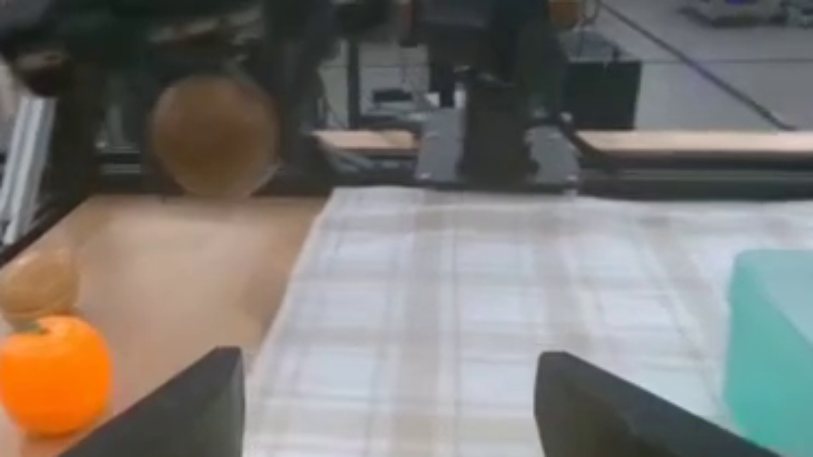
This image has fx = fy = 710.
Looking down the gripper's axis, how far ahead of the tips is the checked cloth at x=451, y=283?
Roughly 0.315 m

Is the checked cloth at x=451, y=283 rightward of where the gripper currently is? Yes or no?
Yes

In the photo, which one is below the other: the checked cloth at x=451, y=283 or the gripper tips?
The gripper tips

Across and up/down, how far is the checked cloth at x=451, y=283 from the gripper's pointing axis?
0.070 m right; 0.101 m down

